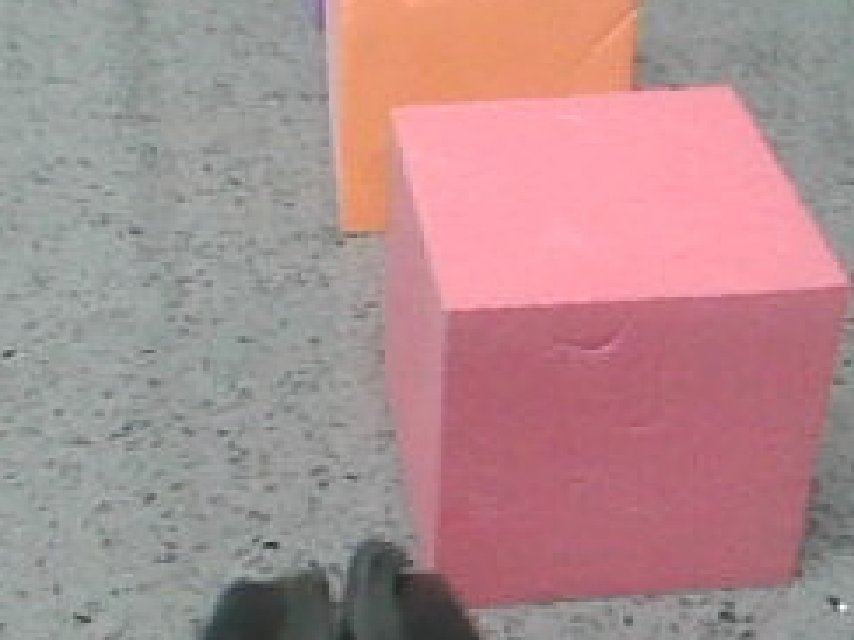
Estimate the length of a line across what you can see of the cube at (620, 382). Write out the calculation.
Real size ≈ 8.0 cm
Edge pixels: (602, 101), (635, 593)
Size in the image = √((635 - 602)² + (593 - 101)²) = 493 px
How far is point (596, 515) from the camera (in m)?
0.266
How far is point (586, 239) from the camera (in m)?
0.254
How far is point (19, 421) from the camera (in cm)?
31.5
